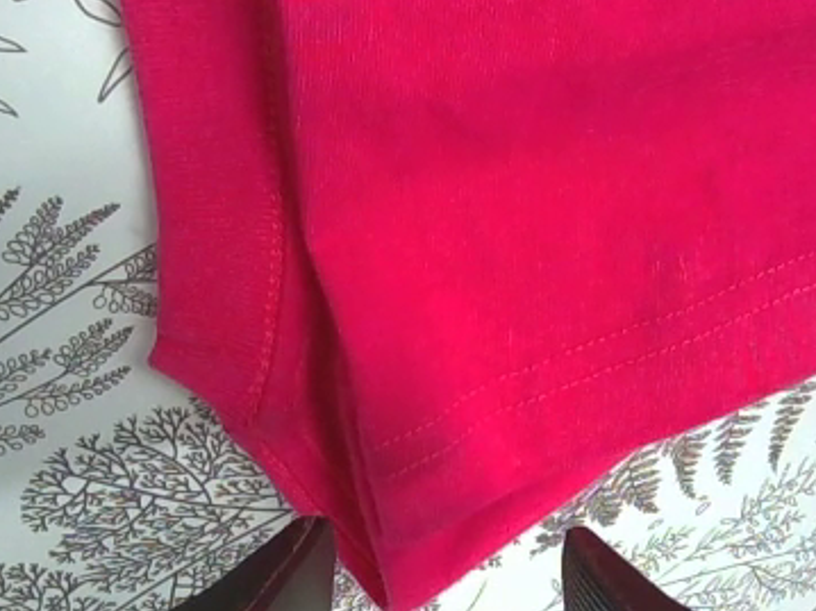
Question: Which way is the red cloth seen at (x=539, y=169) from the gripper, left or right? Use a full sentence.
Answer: In the photo, the red cloth is found to the right of the gripper.

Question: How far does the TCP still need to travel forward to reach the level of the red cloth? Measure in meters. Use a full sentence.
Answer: Depth-wise, along the approach, the red cloth lies in front of the fingers by 0.049 metres.

